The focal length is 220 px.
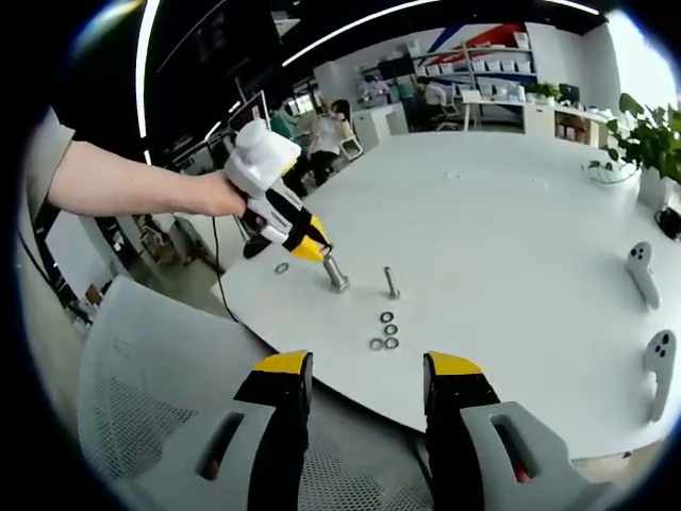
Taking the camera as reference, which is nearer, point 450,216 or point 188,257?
point 450,216

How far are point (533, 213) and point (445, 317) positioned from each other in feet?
1.01

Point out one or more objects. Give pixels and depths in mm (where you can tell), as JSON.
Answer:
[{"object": "thick stud", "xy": [336, 268], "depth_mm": 349}, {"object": "large white table", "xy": [511, 224], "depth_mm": 356}, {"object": "thin bolt", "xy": [391, 280], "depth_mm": 305}, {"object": "grey mesh chair", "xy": [138, 395]}]

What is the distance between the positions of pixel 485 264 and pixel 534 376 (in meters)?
0.19

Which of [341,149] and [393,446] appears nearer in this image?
[393,446]

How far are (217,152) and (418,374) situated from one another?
18.201 feet

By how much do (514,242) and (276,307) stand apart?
44.2cm

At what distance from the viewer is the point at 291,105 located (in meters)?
4.04

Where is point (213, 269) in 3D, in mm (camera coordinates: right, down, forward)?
(-1665, 162, 2183)

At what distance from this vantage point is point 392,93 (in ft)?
10.39

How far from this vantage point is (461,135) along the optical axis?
2.832 feet

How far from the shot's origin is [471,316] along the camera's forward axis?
0.26m

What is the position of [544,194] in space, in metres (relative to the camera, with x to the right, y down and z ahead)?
(0.438, -0.145, 0.385)

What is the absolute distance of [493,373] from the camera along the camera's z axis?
195 millimetres

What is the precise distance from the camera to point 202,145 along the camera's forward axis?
3.78 m

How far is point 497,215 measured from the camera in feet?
1.26

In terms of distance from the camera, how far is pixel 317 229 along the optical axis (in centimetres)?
32.2

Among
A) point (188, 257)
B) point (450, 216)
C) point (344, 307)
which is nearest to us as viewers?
point (344, 307)
